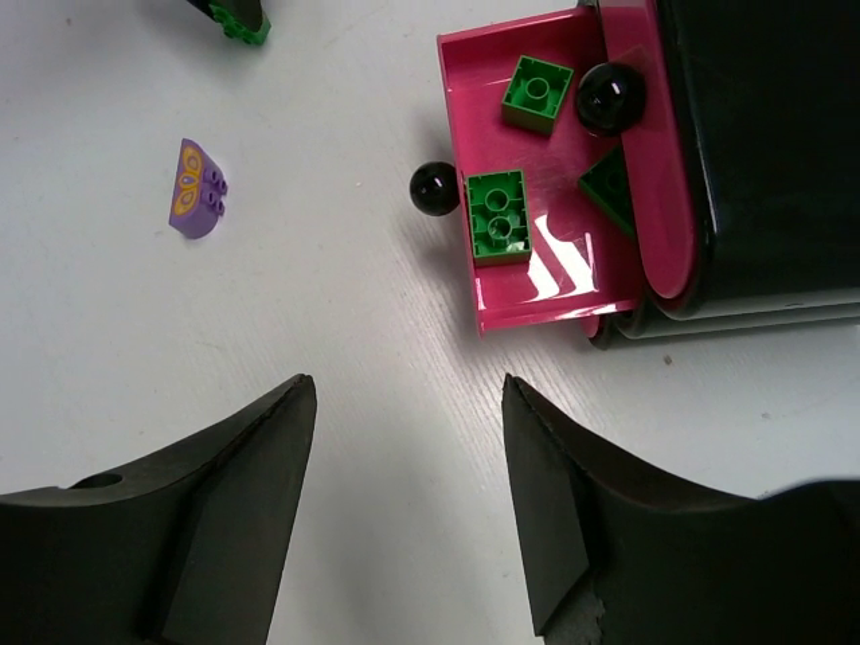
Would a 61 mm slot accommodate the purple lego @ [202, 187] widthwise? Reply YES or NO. YES.
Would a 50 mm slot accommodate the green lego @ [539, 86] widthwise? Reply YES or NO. YES.
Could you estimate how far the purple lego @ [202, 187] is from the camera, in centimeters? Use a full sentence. The purple lego @ [202, 187] sits 36.1 cm from the camera.
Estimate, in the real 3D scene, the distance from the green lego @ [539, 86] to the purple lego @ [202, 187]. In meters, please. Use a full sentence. From the green lego @ [539, 86] to the purple lego @ [202, 187] it is 0.232 m.
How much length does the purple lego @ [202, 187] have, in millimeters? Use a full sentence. The longest side of the purple lego @ [202, 187] is approximately 60 mm.
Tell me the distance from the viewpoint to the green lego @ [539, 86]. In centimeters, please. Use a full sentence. From where the picture was taken, the green lego @ [539, 86] is about 29.9 cm away.
